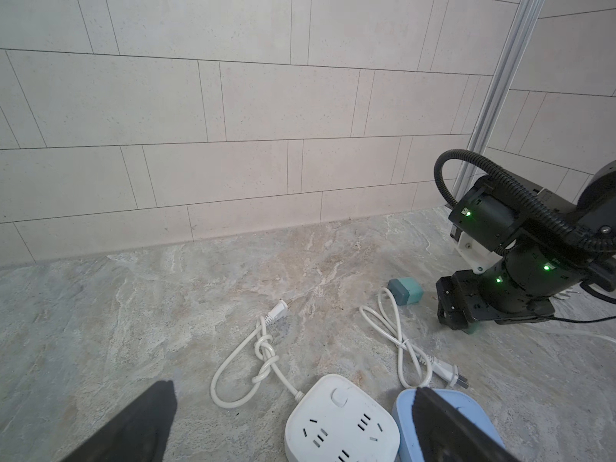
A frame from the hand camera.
Input: Moving the blue socket block at (405, 289) and the white power strip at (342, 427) only sideways so that one eclipses the other as seen from the camera, which does the eclipsing, the white power strip or the blue socket block at (405, 289)?
Output: the white power strip
Input: In 'the blue socket block at (405, 289) is ___ the camera than the white power strip', which phrase, closer to or farther from, would make the sentence wrong?
Output: closer to
Input: Which side of the gripper, from the camera's view, would a correct description put the blue socket block at (405, 289) on, right or left?
Output: right
